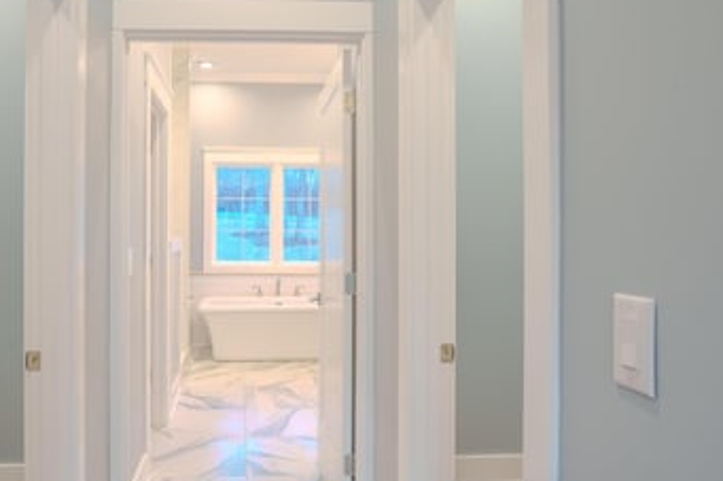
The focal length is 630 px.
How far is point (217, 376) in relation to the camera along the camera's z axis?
539cm

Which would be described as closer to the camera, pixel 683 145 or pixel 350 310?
pixel 683 145

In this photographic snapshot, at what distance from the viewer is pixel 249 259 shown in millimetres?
6604

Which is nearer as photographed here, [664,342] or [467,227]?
[664,342]

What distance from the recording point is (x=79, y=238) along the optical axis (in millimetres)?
1717

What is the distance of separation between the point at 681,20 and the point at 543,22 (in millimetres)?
297

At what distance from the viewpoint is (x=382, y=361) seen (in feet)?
7.62

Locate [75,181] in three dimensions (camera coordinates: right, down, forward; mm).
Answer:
(-818, -169, 1689)

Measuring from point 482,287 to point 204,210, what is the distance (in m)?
3.83

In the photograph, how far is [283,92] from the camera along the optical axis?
258 inches

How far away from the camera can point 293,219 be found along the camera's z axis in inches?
265

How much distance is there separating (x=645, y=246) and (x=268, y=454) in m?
3.16

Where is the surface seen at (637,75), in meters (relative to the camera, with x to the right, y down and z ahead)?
(0.35, -0.22, 0.88)

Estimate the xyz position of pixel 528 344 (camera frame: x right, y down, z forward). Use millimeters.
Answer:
(278, 177, 1151)

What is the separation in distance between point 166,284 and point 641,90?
11.8ft

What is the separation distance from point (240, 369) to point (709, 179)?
5.26m

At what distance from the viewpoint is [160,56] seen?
376 centimetres

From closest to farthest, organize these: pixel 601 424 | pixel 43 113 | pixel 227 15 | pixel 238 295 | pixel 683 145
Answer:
pixel 683 145 < pixel 601 424 < pixel 43 113 < pixel 227 15 < pixel 238 295

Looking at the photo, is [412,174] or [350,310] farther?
[350,310]

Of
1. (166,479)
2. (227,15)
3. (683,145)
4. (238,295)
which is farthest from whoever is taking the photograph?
(238,295)

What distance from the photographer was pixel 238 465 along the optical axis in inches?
136

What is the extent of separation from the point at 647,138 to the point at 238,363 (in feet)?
17.7

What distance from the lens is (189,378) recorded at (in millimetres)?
5275
